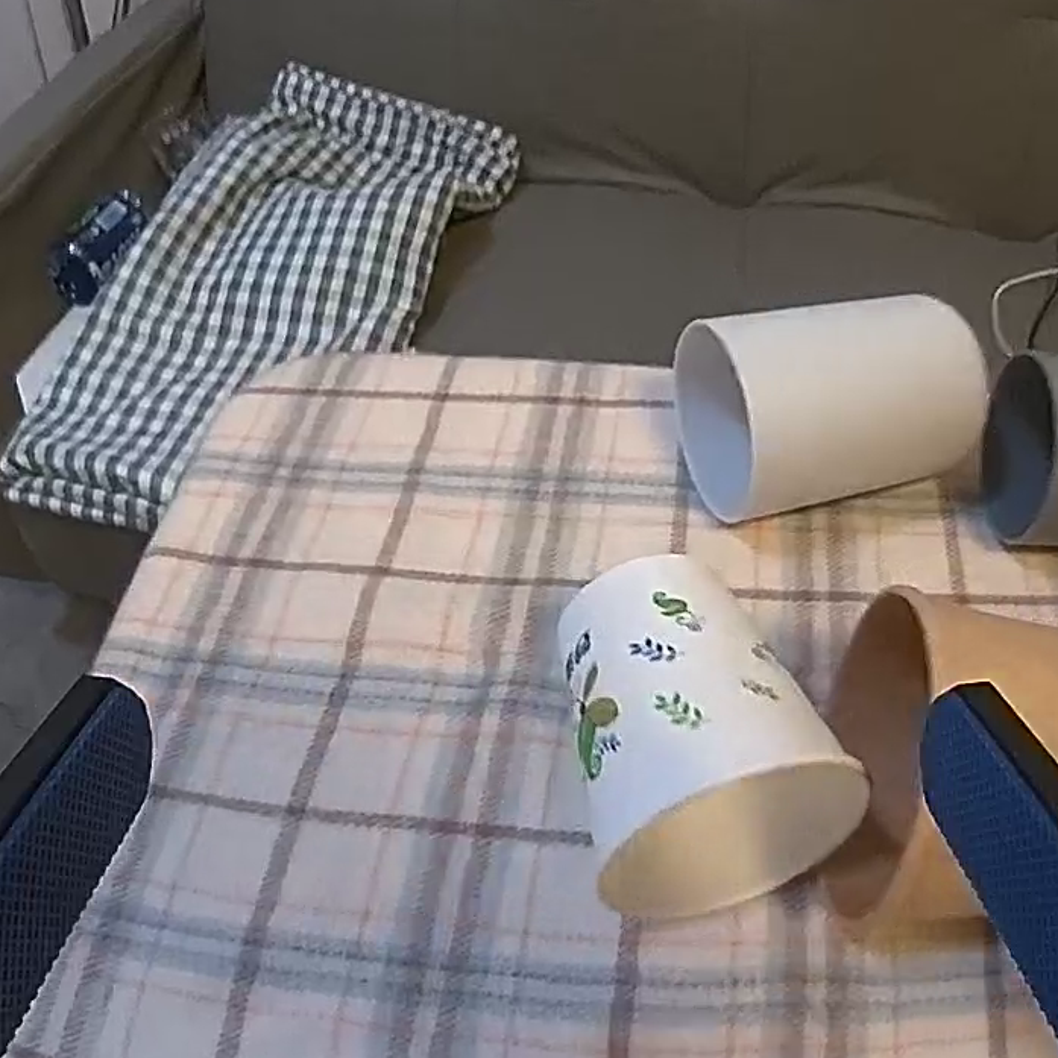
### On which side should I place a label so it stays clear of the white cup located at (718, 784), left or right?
Left.

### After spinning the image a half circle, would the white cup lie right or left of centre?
Left.

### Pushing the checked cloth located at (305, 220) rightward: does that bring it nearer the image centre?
Yes.

